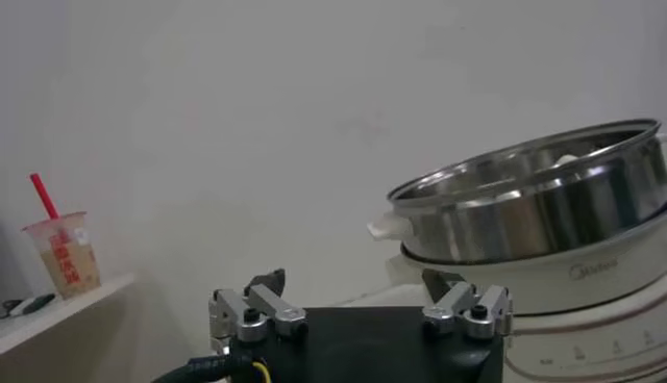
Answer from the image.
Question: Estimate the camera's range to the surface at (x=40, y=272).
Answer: 0.756 m

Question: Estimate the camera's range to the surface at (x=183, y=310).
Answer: 0.756 m

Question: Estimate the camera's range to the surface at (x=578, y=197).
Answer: 0.288 m

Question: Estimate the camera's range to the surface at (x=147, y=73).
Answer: 0.715 m

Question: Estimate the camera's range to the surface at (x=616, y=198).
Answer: 0.291 m

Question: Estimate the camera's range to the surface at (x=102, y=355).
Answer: 0.766 m

